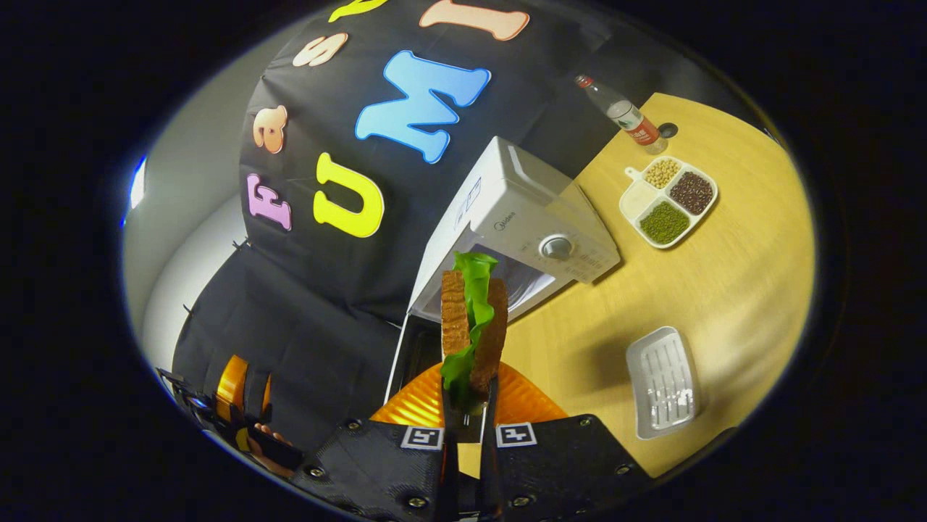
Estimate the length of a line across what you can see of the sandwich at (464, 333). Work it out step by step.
Actual span ~ 3.4 cm
Edge pixels: (442, 333), (505, 333)
Span in the image = 505 - 442 = 63 px
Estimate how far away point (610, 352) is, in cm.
27.5
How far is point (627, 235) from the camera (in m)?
0.329
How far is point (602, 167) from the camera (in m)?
0.428
